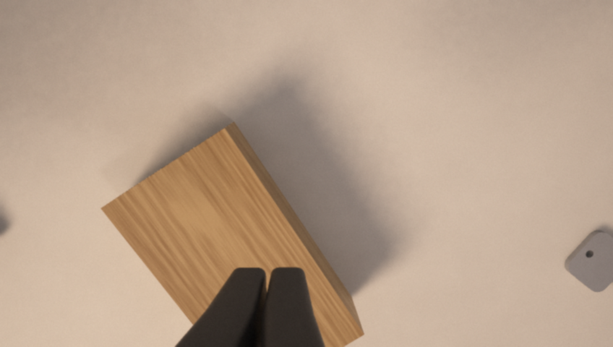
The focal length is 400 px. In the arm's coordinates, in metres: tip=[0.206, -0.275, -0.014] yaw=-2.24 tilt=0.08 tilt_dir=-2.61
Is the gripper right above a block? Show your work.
Block: at (226, 231)
Going straight down, the gripper lands at: (274, 221)
Error right in the picture ≈ -0.019 m
Error up in the picture ≈ -0.003 m
Picture right, in the arm's axes = (cos(yaw), sin(yaw)) = (cos(-2.24), sin(-2.24)) = (-0.620, -0.784)
Picture up, in the arm's axes = (-sin(yaw), cos(yaw)) = (0.784, -0.620)
Move = error right × picture right + error up × picture up = -0.019 × (-0.620, -0.784) + (-0.003) × (0.784, -0.620) = (0.009, 0.017) m
New position = tip + move = (0.206, -0.275) + (0.009, 0.017) = (0.215, -0.258) m
Length of the move = √(0.009² + 0.017²) = 0.019 m
Lined up (within 0.02 m)? 0.019 < 0.02, so yes
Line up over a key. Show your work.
Key: at (593, 262)
Going straight down, the gripper lands at: (274, 221)
Error right in the picture ≈ 0.155 m
Error up in the picture ≈ -0.035 m
Picture right, in the arm's axes = (cos(yaw), sin(yaw)) = (cos(-2.24), sin(-2.24)) = (-0.620, -0.784)
Picture up, in the arm's axes = (-sin(yaw), cos(yaw)) = (0.784, -0.620)
Move = error right × picture right + error up × picture up = 0.155 × (-0.620, -0.784) + (-0.035) × (0.784, -0.620) = (-0.124, -0.100) m
New position = tip + move = (0.206, -0.275) + (-0.124, -0.100) = (0.082, -0.375) m
Length of the move = √((-0.124)² + (-0.100)²) = 0.159 m
Already lined up (within 0.02 m)? 0.159 ≥ 0.02, so no
